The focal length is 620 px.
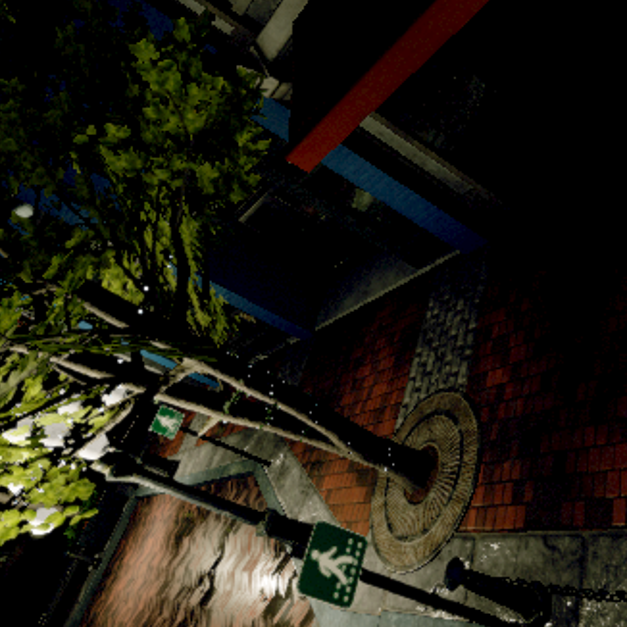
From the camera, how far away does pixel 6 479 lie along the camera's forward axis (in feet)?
17.5

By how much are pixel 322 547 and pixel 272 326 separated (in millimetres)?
8882

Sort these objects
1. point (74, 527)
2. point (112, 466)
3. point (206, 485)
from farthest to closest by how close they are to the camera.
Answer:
point (74, 527) > point (206, 485) > point (112, 466)

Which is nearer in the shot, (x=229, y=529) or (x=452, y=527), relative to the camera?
(x=452, y=527)

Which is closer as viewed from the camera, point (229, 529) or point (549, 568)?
point (549, 568)

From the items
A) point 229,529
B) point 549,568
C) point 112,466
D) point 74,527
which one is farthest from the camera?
point 74,527

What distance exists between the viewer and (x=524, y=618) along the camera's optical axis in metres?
4.68

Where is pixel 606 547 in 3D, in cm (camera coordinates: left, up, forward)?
(-209, -162, 438)

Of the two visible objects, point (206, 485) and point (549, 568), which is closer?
point (549, 568)

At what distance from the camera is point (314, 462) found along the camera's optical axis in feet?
31.1

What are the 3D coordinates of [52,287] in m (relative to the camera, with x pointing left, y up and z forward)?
(1.93, 0.26, 5.24)

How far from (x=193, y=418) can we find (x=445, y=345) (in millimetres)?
10865

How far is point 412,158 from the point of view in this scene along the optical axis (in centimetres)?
736

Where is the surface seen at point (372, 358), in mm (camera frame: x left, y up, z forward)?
(-935, -607, 9322)

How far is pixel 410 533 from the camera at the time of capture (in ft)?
21.5

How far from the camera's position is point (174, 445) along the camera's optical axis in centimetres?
1758

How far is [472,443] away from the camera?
20.5 ft

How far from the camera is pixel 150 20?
253 inches

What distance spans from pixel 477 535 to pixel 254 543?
17.6 ft

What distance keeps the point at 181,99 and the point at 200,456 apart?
11658 millimetres

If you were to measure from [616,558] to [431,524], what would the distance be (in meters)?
2.25

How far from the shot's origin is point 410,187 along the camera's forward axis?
7323 millimetres

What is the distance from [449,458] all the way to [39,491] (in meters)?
3.60
